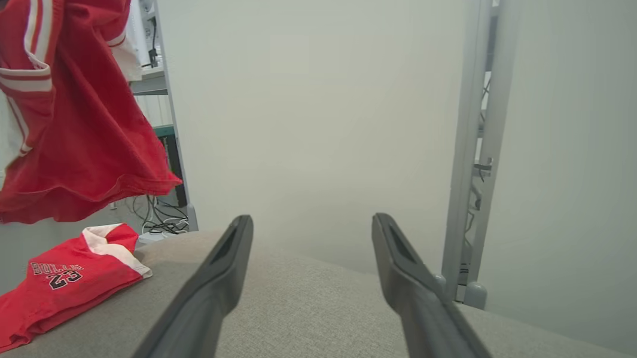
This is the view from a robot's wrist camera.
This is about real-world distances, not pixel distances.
How much is the distance from the spot at pixel (471, 248) to the spot at pixel (44, 347)?

around 673 millimeters

Could you estimate how far the printed number at (66, 280) is from the camera?

around 348 millimeters

The spot at pixel (20, 336) or the spot at pixel (471, 248): which one is nearer the camera?

the spot at pixel (20, 336)

Guess how far the spot at pixel (298, 45) is from the lens.

around 686 millimeters

Calculate the distance from the printed number at (66, 280) to the spot at pixel (466, 73).

around 681 millimeters

I'd like to know which is nearer the camera: the spot at pixel (255, 179) or the spot at pixel (466, 73).

the spot at pixel (466, 73)

